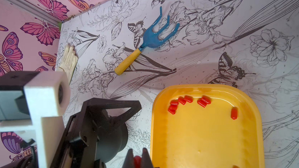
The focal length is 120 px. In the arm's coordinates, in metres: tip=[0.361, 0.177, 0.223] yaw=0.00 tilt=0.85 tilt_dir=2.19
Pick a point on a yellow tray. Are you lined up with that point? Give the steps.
Yellow tray: pixel (206, 140)
Going straight down, the gripper lands at: (190, 128)
Error right in the picture: about 0.030 m
Error up in the picture: about -0.019 m
Picture right, in the arm's axes = (cos(yaw), sin(yaw)) = (cos(0.00), sin(0.00)) = (1.000, 0.000)
Picture up, in the arm's axes = (-sin(yaw), cos(yaw)) = (0.000, 1.000)
Move = error right * picture right + error up * picture up = 0.030 * (1.000, 0.000) + (-0.019) * (0.000, 1.000) = (0.030, -0.019) m
Target = tip + move = (0.361, 0.177) + (0.030, -0.019) = (0.391, 0.158) m
Distance to move = sqrt(0.030^2 + (-0.019)^2) = 0.036 m
Lined up (within 0.02 m)? 0.036 >= 0.02, so no
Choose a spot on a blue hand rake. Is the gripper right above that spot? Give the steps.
Blue hand rake: pixel (152, 37)
Going straight down, the gripper lands at: (190, 128)
Error right in the picture: about -0.081 m
Error up in the picture: about 0.228 m
Picture right, in the arm's axes = (cos(yaw), sin(yaw)) = (cos(0.00), sin(0.00)) = (1.000, 0.000)
Picture up, in the arm's axes = (-sin(yaw), cos(yaw)) = (0.000, 1.000)
Move = error right * picture right + error up * picture up = -0.081 * (1.000, 0.000) + 0.228 * (0.000, 1.000) = (-0.081, 0.228) m
Target = tip + move = (0.361, 0.177) + (-0.081, 0.228) = (0.280, 0.405) m
Distance to move = sqrt((-0.081)^2 + 0.228^2) = 0.242 m
Lined up (within 0.02 m)? 0.242 >= 0.02, so no
